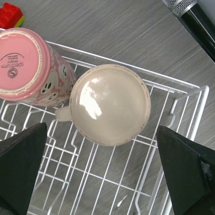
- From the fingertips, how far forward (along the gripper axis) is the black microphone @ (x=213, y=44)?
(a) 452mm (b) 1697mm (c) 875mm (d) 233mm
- d
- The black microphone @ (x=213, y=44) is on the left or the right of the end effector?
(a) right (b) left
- a
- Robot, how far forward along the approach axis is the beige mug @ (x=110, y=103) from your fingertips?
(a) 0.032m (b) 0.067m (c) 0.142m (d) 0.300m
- a
